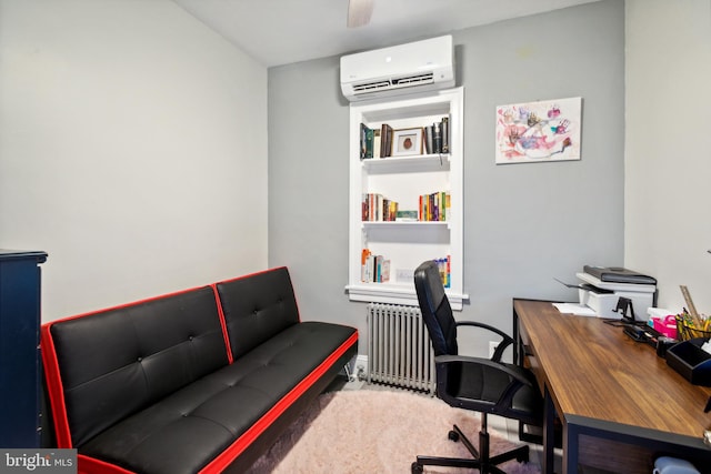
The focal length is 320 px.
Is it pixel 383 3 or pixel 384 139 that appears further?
pixel 384 139

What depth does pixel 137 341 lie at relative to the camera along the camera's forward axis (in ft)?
5.01

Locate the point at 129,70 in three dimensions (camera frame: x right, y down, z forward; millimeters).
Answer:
(-1265, -932, 1775)

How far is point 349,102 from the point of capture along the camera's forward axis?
2607 mm

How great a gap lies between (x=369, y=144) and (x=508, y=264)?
1388mm

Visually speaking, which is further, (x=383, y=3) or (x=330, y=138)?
(x=330, y=138)

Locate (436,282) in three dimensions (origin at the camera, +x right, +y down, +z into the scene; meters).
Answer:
(0.42, 0.24, 1.65)

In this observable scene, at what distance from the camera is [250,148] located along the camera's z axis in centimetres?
273

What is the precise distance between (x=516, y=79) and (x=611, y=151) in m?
0.77

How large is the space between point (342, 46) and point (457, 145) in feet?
4.00

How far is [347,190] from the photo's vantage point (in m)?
2.64

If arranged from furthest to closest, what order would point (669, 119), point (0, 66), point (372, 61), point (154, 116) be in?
point (372, 61) → point (154, 116) → point (669, 119) → point (0, 66)

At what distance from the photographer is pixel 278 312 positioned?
247 cm

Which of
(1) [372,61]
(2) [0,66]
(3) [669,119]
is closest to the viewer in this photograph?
(2) [0,66]

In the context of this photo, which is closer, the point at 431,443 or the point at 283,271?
the point at 431,443

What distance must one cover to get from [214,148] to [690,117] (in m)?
2.71

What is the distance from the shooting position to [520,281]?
87.0 inches

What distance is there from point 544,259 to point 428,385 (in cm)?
122

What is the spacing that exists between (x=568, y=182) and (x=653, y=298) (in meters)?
0.82

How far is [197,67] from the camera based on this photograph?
87.1 inches

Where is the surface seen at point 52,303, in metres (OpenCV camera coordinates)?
(-1.39, 0.31, 1.45)

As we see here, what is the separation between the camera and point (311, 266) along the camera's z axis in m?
2.80

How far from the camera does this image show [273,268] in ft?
9.50
